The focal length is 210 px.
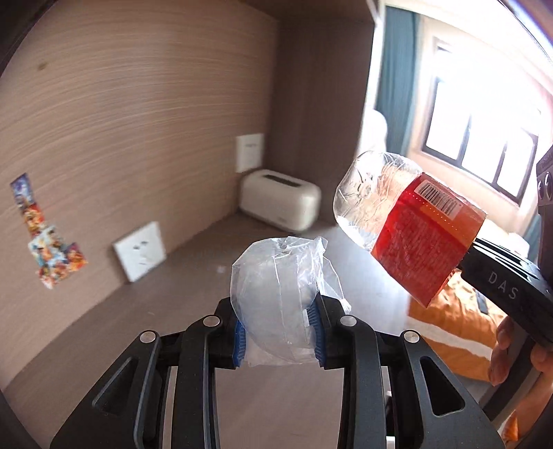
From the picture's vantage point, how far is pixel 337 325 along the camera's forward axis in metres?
0.074

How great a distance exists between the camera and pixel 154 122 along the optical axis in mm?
242

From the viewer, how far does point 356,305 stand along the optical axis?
32.4 cm

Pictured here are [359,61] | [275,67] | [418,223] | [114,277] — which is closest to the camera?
[418,223]

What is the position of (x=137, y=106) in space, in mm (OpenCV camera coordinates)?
(-190, -170, 206)

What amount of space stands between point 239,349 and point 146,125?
30.7cm

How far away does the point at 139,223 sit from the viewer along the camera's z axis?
0.960 feet

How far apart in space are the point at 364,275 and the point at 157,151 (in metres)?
0.423

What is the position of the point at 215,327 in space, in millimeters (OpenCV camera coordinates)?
(-24, 37, 73)

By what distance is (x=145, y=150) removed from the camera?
251mm

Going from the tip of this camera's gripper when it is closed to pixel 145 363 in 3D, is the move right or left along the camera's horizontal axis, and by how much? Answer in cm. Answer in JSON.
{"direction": "left", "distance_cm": 4.4}

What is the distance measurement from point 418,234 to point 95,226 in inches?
14.07

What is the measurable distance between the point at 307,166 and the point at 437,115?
93.42 inches

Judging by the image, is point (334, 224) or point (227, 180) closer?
point (227, 180)

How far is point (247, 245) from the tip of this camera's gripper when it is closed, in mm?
299

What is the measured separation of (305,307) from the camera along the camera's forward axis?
0.290ft

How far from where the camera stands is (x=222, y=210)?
47.4cm

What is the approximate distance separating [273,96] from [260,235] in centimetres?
33.3

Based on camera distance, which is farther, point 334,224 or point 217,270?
point 334,224

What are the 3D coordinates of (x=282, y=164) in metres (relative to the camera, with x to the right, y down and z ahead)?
(0.014, -0.169, 0.513)

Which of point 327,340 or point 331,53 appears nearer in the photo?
point 327,340

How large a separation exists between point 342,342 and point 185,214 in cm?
37.6

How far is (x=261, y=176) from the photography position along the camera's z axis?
0.476 m

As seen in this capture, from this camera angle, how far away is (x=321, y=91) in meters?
0.376

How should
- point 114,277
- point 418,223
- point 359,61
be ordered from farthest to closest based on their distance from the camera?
point 359,61 > point 114,277 > point 418,223

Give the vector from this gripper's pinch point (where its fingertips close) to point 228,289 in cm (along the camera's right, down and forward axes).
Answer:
(-7.8, 5.9, 19.8)

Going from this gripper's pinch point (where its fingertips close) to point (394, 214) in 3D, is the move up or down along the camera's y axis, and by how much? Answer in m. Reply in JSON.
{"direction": "up", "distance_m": 0.045}
